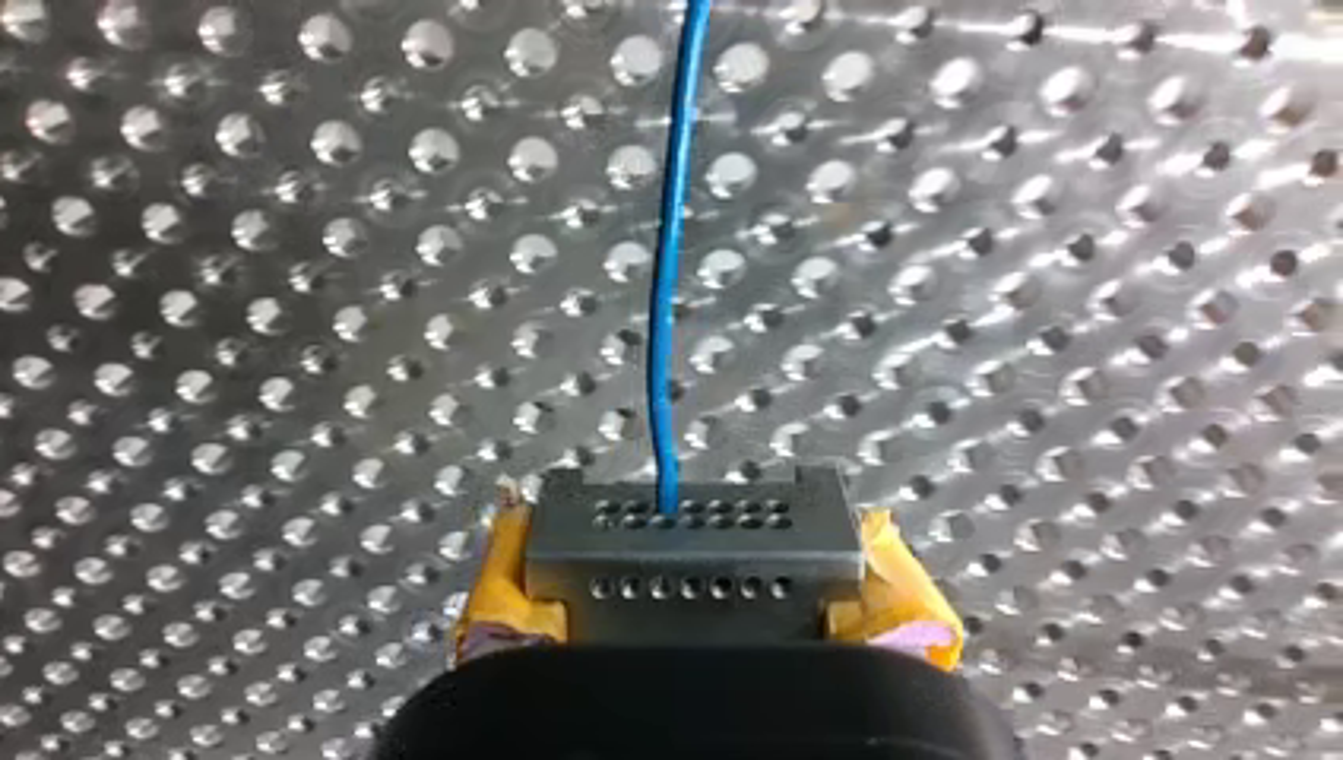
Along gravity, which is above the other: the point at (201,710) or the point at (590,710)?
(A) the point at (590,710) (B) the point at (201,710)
(A) the point at (590,710)
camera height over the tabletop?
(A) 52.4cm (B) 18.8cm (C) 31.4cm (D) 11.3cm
(B) 18.8cm
